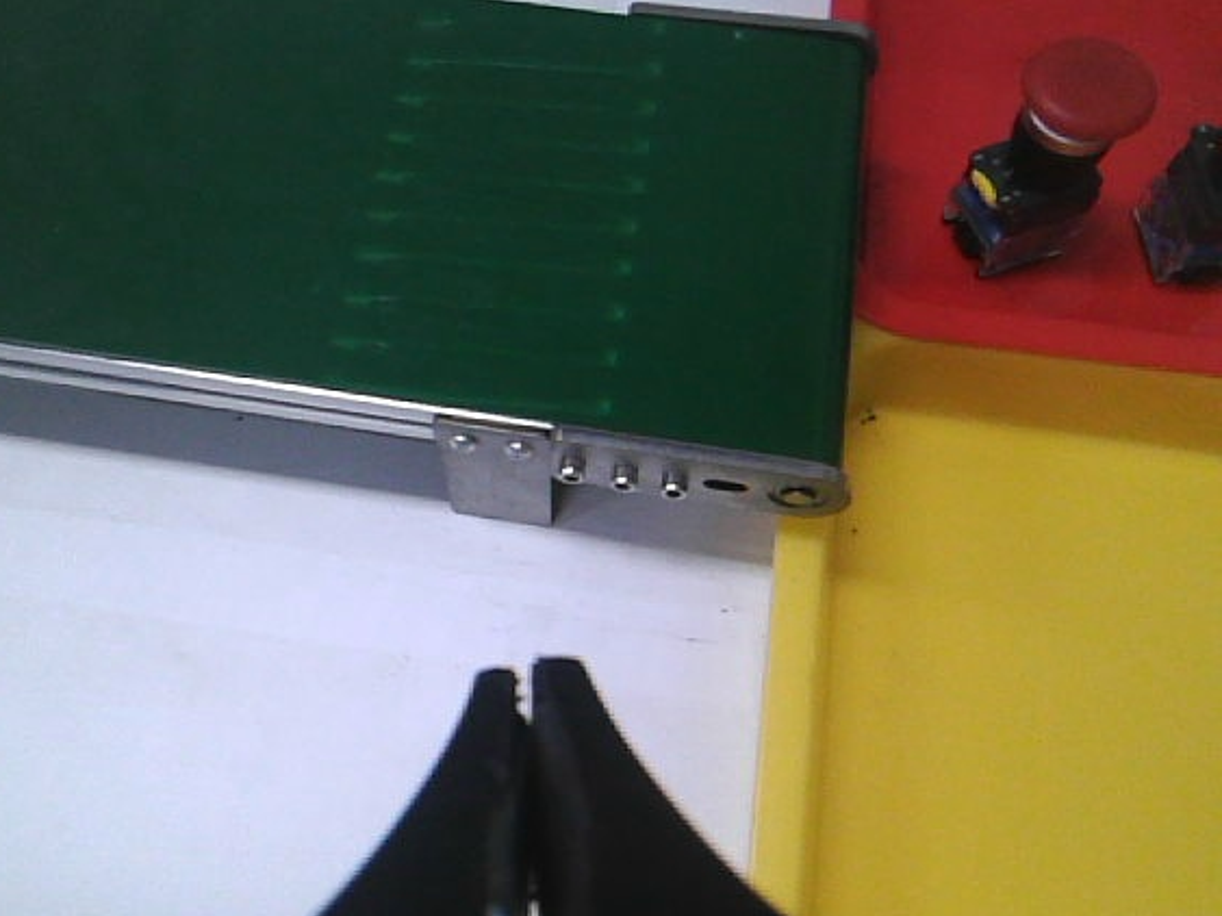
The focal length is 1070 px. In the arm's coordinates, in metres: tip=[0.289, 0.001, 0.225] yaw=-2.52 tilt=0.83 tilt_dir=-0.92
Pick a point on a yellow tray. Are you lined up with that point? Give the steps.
Yellow tray: pixel (1027, 680)
Going straight down, the gripper lands at: (576, 906)
Error right in the picture ~ 0.136 m
Error up in the picture ~ 0.060 m
Picture right, in the arm's axes = (cos(yaw), sin(yaw)) = (cos(-2.52), sin(-2.52)) = (-0.813, -0.582)
Picture up, in the arm's axes = (-sin(yaw), cos(yaw)) = (0.582, -0.813)
Move = error right * picture right + error up * picture up = 0.136 * (-0.813, -0.582) + 0.060 * (0.582, -0.813) = (-0.076, -0.128) m
Target = tip + move = (0.289, 0.001) + (-0.076, -0.128) = (0.213, -0.127) m
Length of the move = sqrt((-0.076)**2 + (-0.128)**2) = 0.149 m
Lined up (within 0.02 m)? 0.149 >= 0.02, so no
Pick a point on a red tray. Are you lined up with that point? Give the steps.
Red tray: pixel (919, 222)
Going straight down, the gripper lands at: (576, 906)
Error right in the picture ~ 0.131 m
Error up in the picture ~ 0.225 m
Picture right, in the arm's axes = (cos(yaw), sin(yaw)) = (cos(-2.52), sin(-2.52)) = (-0.813, -0.582)
Picture up, in the arm's axes = (-sin(yaw), cos(yaw)) = (0.582, -0.813)
Move = error right * picture right + error up * picture up = 0.131 * (-0.813, -0.582) + 0.225 * (0.582, -0.813) = (0.024, -0.259) m
Target = tip + move = (0.289, 0.001) + (0.024, -0.259) = (0.313, -0.258) m
Length of the move = sqrt(0.024**2 + (-0.259)**2) = 0.260 m
Lined up (within 0.02 m)? 0.260 >= 0.02, so no
